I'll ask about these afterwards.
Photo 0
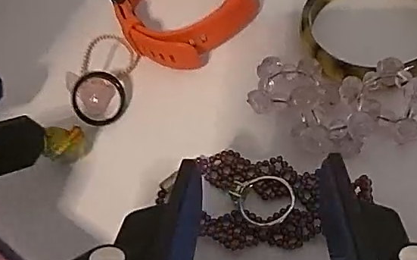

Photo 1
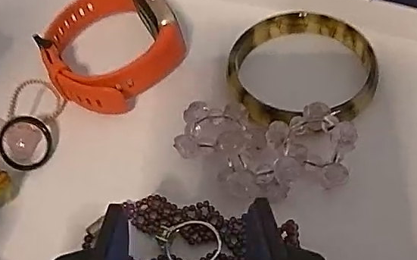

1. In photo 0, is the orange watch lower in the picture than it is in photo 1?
no
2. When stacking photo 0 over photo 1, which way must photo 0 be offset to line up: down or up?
down
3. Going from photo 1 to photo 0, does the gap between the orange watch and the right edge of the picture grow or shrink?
shrink
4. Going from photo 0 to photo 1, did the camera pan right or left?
right
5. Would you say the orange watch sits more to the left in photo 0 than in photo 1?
no
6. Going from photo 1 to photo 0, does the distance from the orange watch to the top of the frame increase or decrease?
decrease
